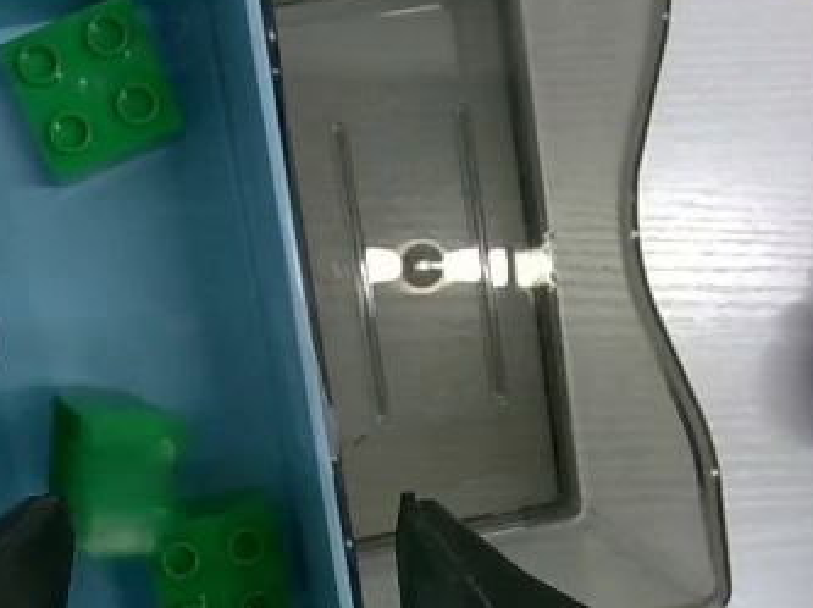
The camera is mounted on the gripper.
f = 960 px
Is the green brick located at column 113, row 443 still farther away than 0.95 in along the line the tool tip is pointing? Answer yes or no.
Yes.

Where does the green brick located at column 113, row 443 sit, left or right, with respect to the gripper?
Left.

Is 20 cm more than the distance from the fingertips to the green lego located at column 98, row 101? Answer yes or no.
Yes.

